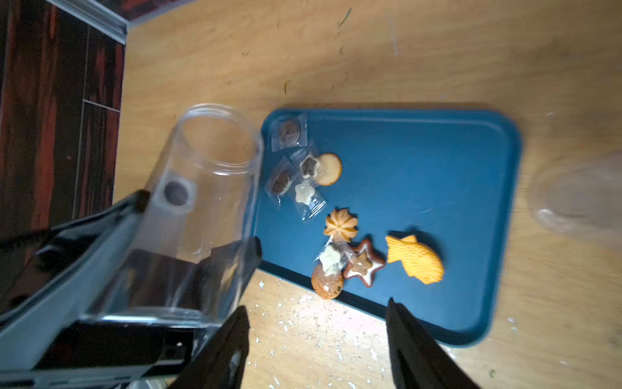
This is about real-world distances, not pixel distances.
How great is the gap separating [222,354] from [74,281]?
0.222 ft

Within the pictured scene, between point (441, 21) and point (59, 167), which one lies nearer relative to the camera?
point (441, 21)

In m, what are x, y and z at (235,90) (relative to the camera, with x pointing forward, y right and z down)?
(0.370, -0.136, -0.163)

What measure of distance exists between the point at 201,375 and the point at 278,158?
0.901ft

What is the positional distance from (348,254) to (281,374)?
0.202 m

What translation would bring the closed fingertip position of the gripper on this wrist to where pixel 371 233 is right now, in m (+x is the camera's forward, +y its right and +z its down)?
(0.168, 0.067, -0.005)

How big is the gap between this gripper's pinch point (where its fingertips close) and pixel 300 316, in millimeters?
235

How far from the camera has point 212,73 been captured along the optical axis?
39.7 centimetres

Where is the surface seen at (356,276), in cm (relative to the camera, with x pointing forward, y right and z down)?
(26.6, 5.1, 9.5)

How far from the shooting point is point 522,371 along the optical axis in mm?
202

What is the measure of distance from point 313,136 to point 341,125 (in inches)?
1.60

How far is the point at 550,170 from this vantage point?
0.649 ft

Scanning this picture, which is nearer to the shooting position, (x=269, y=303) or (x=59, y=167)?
(x=269, y=303)

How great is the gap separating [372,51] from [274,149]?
0.581 ft

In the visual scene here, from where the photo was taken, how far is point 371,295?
26.0 cm

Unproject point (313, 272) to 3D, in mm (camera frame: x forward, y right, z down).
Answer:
(282, -2, 97)

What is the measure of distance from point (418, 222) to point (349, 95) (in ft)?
0.556

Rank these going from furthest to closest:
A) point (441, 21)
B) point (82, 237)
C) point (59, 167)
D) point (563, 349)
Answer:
point (59, 167) → point (441, 21) → point (563, 349) → point (82, 237)

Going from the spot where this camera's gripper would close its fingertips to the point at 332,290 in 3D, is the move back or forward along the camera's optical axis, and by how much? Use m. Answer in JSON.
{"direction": "forward", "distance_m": 0.168}

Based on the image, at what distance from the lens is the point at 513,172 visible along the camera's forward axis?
0.668ft

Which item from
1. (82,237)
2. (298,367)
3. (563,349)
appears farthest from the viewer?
(298,367)

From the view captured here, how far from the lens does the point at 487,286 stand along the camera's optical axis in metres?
0.213

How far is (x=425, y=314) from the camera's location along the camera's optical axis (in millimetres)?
236

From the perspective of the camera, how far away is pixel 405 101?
25.4 centimetres

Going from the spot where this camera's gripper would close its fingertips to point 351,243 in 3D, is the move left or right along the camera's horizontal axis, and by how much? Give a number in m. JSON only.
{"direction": "right", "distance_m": 0.045}

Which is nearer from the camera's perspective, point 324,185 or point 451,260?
point 451,260

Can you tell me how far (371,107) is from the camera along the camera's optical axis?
0.271 metres
